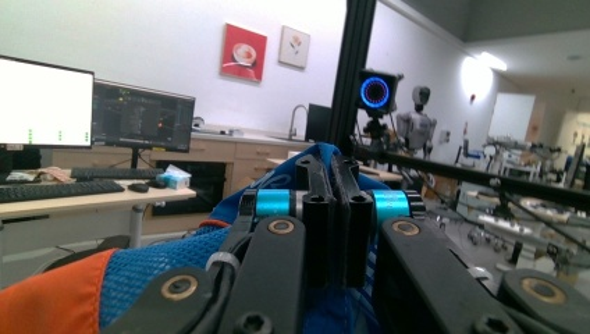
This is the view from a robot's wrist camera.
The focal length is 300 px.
Looking from the camera, how much further away is pixel (503, 22) than pixel (24, 266)? In m, please. Leave out the unit.
=> 3.66
depth of pixel (98, 74)
In m, please. Leave out the unit.
=> 2.47
From where this photo was taken, how far away is pixel (514, 50)? In m, please. Leave out the unit.
=> 5.50
Out of pixel (441, 130) and pixel (295, 32), which is closer in?
=> pixel (295, 32)
Find the depth of pixel (518, 180). In m, please. Leave out the unit.
=> 0.72
